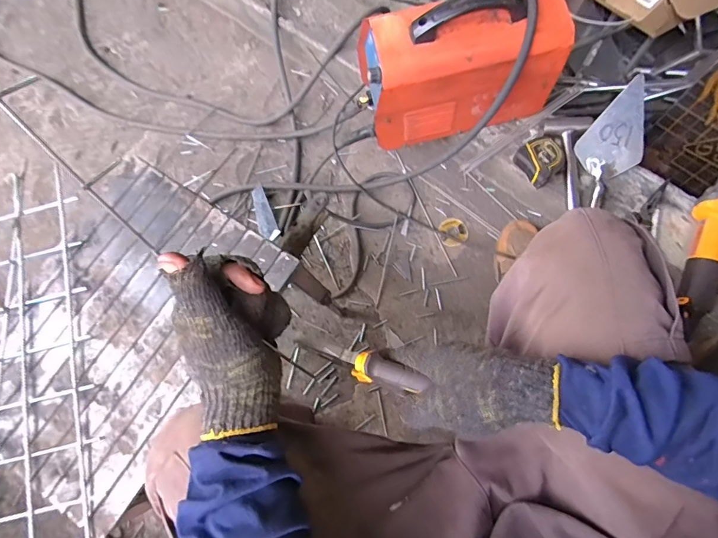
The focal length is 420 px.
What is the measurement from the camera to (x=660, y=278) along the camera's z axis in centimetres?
35.7

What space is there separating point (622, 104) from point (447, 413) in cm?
69.8

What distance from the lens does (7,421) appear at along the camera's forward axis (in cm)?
47.6

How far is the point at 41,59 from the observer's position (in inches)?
43.05

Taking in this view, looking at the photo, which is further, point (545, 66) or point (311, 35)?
point (311, 35)

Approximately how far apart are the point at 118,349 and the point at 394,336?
0.495 meters

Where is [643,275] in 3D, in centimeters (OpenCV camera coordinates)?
(24.4, 0.5, 34.3)

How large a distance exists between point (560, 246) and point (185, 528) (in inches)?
14.21

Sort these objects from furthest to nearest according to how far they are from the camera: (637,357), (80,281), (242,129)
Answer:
(242,129)
(80,281)
(637,357)

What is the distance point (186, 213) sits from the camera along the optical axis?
20.25 inches

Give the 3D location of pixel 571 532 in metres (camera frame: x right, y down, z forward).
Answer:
(0.184, 0.229, 0.347)

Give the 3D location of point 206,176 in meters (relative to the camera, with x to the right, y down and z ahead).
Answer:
(-0.335, -0.205, 0.967)

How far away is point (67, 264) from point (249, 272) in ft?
1.033

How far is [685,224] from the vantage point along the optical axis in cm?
73.0

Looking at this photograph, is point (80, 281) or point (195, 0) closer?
point (80, 281)

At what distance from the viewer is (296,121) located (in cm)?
97.4

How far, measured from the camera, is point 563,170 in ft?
2.507

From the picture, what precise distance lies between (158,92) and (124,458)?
880 millimetres

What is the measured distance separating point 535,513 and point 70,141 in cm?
118.3

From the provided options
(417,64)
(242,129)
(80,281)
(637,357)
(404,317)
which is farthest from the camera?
(242,129)

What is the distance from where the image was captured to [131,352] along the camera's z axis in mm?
479

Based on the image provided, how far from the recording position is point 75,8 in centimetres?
112.1

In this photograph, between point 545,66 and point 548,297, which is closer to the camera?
point 548,297
